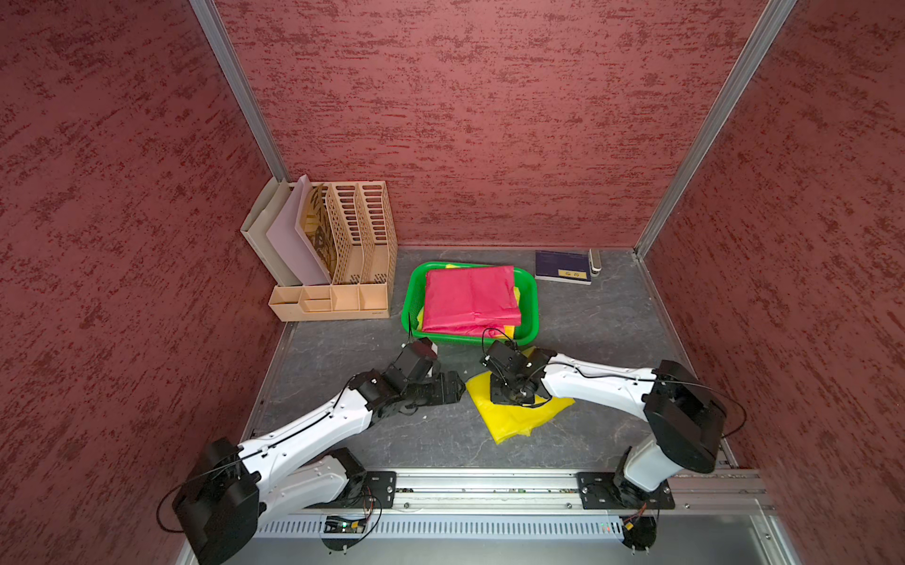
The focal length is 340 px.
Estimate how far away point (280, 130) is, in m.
0.932
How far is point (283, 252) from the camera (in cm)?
91.5
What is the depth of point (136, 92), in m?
0.585
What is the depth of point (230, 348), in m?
0.823
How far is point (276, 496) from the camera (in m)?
0.497
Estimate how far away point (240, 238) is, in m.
0.854
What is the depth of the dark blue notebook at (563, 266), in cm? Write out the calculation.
True size ≈ 18.4 cm
Endpoints: (536, 265), (590, 268)
Size in the image = √((590 − 536)² + (268 − 265)²) = 54 px
Depth = focal length × true size / size in the image = 340 × 18.4 / 54 = 115.9 cm
